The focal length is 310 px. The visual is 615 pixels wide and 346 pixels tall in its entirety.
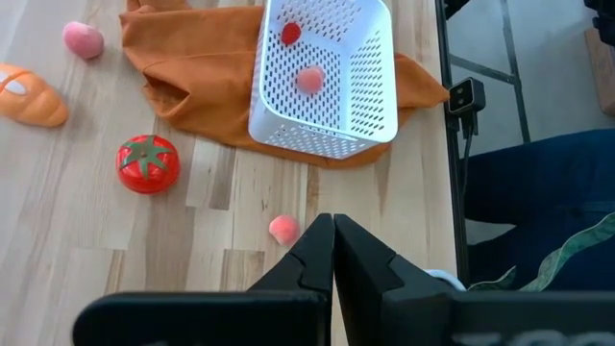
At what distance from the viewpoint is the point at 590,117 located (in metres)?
2.391

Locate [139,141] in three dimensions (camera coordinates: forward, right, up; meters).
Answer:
(0.276, -0.151, 0.030)

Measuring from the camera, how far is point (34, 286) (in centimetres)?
25.9

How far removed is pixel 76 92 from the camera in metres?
0.306

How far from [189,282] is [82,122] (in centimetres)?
18.8

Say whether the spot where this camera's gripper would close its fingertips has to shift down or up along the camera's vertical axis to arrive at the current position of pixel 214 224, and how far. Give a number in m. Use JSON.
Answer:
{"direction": "down", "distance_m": 0.032}

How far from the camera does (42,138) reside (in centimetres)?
28.6

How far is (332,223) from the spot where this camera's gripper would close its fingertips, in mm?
14

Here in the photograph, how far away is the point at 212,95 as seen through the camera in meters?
0.327

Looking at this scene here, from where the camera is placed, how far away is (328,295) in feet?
0.192

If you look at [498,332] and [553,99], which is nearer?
[498,332]

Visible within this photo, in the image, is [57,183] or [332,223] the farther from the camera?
[57,183]

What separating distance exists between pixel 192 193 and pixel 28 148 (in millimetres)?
147

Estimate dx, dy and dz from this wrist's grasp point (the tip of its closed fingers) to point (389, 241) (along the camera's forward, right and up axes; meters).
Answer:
(0.294, 0.094, -0.066)

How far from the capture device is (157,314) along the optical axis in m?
0.035

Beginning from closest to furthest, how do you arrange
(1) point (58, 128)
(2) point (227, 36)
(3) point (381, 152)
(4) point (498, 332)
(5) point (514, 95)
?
(4) point (498, 332) < (1) point (58, 128) < (2) point (227, 36) < (3) point (381, 152) < (5) point (514, 95)

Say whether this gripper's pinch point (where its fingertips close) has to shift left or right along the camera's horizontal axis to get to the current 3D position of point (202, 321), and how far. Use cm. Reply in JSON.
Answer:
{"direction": "left", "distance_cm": 2.2}

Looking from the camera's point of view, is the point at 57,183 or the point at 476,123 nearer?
the point at 57,183

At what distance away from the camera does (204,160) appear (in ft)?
1.107

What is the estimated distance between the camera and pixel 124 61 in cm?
33.0

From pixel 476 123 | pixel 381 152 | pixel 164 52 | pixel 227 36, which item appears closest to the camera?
pixel 164 52

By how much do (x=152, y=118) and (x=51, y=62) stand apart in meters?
0.105

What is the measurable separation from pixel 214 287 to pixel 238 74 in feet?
0.768

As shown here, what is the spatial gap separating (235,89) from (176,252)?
0.185 meters

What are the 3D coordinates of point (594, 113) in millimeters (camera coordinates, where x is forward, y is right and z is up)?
(2421, 2239, 486)

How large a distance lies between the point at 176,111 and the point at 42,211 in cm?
14.6

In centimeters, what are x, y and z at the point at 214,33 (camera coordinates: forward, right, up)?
(36.1, -11.0, 16.6)
